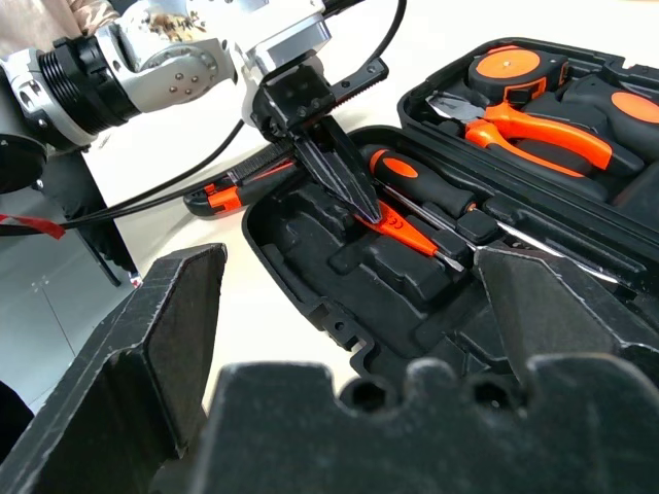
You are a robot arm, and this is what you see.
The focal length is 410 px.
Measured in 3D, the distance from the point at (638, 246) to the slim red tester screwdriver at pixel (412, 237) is 0.107 meters.
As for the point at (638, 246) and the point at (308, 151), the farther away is the point at (308, 151).
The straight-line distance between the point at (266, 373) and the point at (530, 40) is 0.355 meters.
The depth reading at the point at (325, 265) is 0.250 meters.
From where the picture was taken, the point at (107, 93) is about 0.252 meters away.
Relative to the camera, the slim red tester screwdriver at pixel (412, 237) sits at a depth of 0.233 meters.
